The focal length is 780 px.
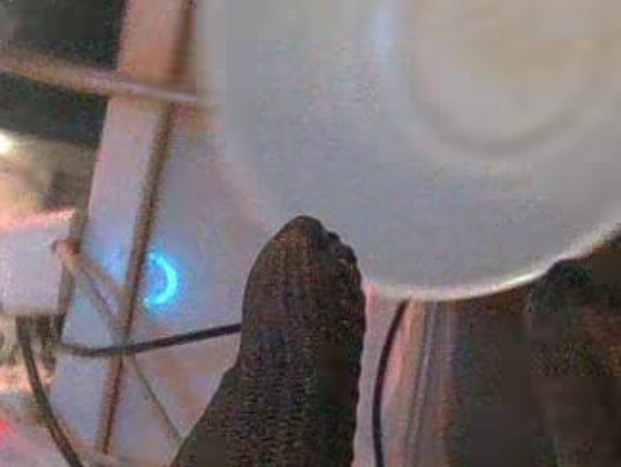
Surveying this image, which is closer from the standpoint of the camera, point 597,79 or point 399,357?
point 597,79

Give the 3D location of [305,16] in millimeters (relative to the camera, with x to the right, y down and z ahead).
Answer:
(-1, -59, 216)

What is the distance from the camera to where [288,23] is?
21.6cm

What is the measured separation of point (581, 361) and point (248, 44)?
15.4cm

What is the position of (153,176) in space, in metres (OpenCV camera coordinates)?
(-0.110, -0.039, 0.563)

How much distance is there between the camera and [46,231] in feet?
1.718

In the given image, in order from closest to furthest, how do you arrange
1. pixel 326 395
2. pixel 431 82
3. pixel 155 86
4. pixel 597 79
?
pixel 326 395
pixel 597 79
pixel 431 82
pixel 155 86

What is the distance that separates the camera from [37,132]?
64.8 centimetres

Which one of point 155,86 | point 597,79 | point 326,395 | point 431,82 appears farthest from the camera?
point 155,86

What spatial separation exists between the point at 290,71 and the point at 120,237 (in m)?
0.362

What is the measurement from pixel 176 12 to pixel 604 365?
21.15 inches

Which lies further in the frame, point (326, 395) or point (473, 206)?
point (473, 206)

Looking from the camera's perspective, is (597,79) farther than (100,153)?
No

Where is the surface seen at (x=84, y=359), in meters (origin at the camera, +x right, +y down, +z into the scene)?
(-0.151, 0.086, 0.536)

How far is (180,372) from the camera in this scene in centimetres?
54.8

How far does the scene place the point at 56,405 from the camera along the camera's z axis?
0.530 meters

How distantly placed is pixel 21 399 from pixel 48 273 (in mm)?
92

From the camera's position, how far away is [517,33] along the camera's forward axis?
0.189m

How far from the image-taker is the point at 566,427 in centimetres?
8.5

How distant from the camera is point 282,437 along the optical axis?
6.7 centimetres

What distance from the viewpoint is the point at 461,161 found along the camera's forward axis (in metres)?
0.190

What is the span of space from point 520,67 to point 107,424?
1.433 feet

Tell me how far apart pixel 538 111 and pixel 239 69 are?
0.081 metres
